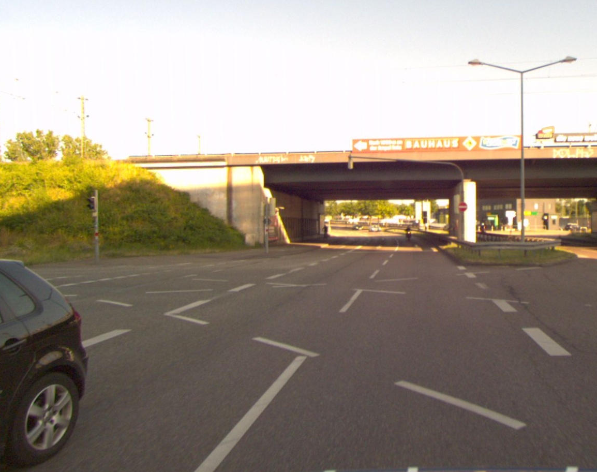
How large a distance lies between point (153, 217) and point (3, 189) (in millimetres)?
12087

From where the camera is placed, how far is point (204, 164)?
38281 millimetres

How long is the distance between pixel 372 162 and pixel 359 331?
27.3 m

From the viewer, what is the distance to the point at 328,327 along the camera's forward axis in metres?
8.14

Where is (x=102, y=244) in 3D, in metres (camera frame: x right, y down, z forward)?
(-10.49, 0.46, 30.32)

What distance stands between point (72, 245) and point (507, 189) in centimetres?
3407

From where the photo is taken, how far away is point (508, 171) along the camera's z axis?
3215cm

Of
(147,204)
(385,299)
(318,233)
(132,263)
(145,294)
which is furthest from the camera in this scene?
(318,233)

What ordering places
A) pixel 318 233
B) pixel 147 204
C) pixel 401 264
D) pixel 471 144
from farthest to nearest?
pixel 318 233 → pixel 147 204 → pixel 471 144 → pixel 401 264

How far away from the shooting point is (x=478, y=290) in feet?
37.7

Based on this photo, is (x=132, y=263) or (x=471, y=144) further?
(x=471, y=144)

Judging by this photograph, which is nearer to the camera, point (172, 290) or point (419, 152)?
point (172, 290)

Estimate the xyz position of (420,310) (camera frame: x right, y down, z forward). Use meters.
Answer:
(2.51, 1.51, 9.21)

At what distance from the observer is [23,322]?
147 inches

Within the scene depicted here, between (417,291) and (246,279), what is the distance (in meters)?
6.50

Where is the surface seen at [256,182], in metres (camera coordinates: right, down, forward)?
(-2.66, -4.02, 37.18)

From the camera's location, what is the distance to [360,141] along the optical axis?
112ft

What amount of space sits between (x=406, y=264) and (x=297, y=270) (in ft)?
17.1

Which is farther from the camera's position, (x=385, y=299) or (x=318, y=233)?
(x=318, y=233)

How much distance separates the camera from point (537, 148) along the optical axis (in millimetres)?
30326

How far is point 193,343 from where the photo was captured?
298 inches

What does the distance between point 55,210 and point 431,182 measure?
1002 inches

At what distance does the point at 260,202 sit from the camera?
37125mm
